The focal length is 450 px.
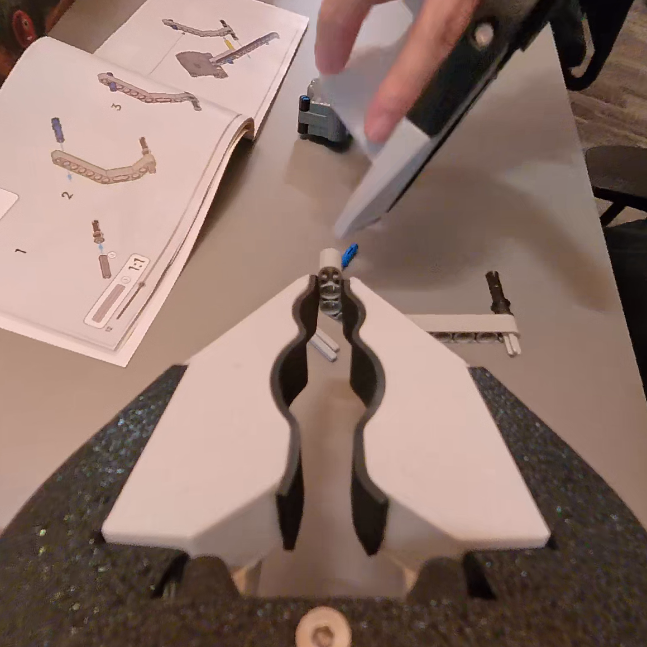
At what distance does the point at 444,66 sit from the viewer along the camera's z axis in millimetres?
164

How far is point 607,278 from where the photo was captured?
314 millimetres

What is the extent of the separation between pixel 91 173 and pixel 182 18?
0.696ft

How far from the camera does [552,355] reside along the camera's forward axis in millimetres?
266

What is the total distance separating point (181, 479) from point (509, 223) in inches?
12.37

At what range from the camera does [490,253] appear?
30.3cm

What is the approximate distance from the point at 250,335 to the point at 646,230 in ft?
1.171

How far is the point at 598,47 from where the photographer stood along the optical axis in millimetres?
1191

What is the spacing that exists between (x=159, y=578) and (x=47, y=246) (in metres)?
0.220

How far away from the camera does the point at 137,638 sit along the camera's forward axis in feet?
0.162

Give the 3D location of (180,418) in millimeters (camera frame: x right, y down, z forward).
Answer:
(-27, 18, 84)

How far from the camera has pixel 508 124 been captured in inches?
15.83

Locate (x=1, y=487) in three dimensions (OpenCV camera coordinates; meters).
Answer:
(-0.121, 0.062, 0.170)

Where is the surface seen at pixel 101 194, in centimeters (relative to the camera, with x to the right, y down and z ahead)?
(-12.0, -6.9, 24.6)

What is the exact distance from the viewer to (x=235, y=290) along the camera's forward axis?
0.796 feet

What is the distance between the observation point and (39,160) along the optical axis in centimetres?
24.7
